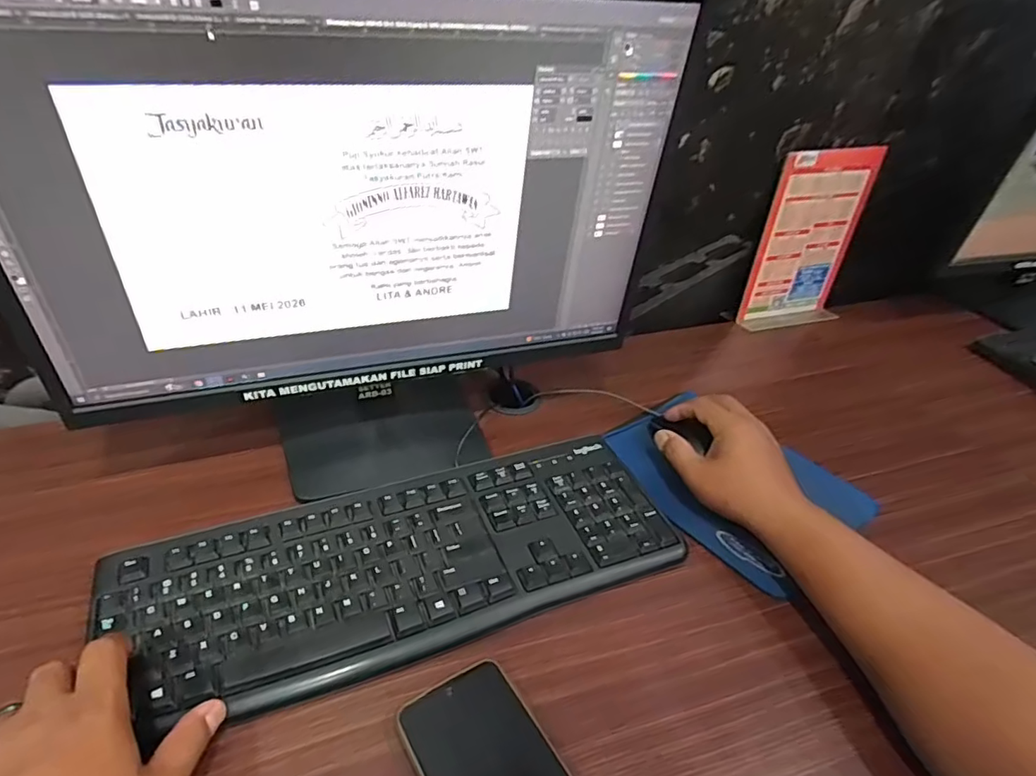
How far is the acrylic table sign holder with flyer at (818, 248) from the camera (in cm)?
70.9
